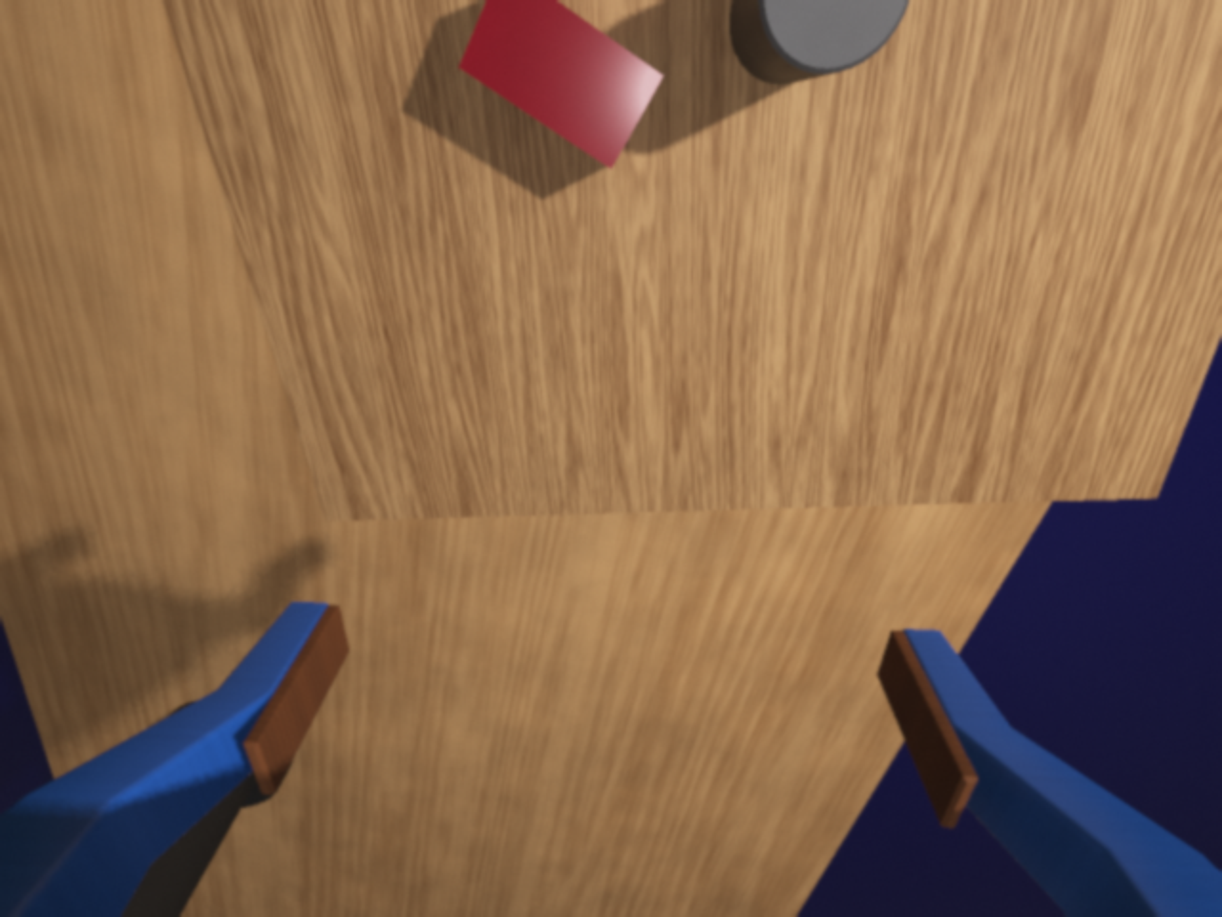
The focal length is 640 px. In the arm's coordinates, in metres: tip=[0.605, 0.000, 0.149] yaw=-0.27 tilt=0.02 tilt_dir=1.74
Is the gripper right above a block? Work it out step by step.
Block: pixel (562, 73)
Spot straight below the gripper: (629, 301)
Error right in the image: about -0.027 m
Error up in the image: about 0.089 m
Image right, in the arm's axes = (cos(yaw), sin(yaw)) = (cos(-0.27), sin(-0.27)) = (0.964, -0.267)
Image up, in the arm's axes = (-sin(yaw), cos(yaw)) = (0.267, 0.964)
Move = error right * image right + error up * image up = -0.027 * (0.964, -0.267) + 0.089 * (0.267, 0.964) = (-0.002, 0.093) m
Goal = tip + move = (0.605, 0.000) + (-0.002, 0.093) = (0.603, 0.093) m
Distance to move = sqrt((-0.002)^2 + 0.093^2) = 0.093 m
Lined up (within 0.02 m)? 0.093 >= 0.02, so no
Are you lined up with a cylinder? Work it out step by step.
Cylinder: pixel (810, 35)
Spot straight below the gripper: (629, 301)
Error right in the image: about 0.049 m
Error up in the image: about 0.099 m
Image right, in the arm's axes = (cos(yaw), sin(yaw)) = (cos(-0.27), sin(-0.27)) = (0.964, -0.267)
Image up, in the arm's axes = (-sin(yaw), cos(yaw)) = (0.267, 0.964)
Move = error right * image right + error up * image up = 0.049 * (0.964, -0.267) + 0.099 * (0.267, 0.964) = (0.074, 0.082) m
Goal = tip + move = (0.605, 0.000) + (0.074, 0.082) = (0.679, 0.082) m
Distance to move = sqrt(0.074^2 + 0.082^2) = 0.110 m
Lined up (within 0.02 m)? 0.110 >= 0.02, so no
